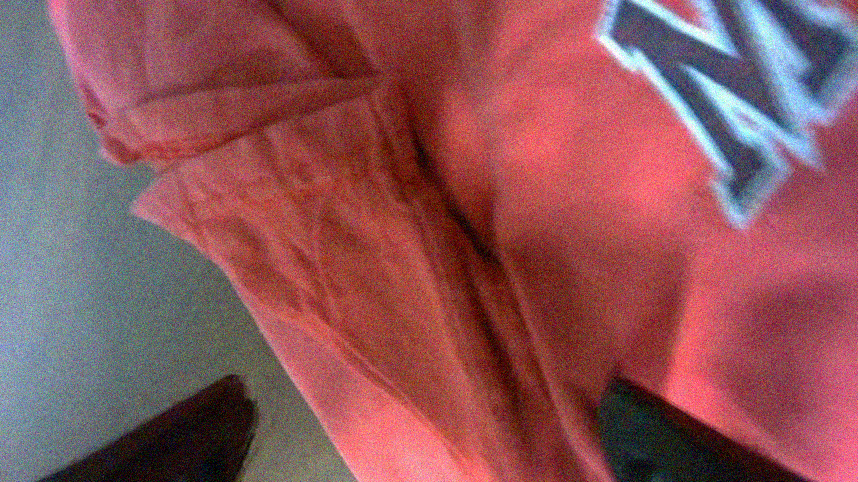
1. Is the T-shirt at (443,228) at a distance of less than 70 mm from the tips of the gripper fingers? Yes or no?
yes
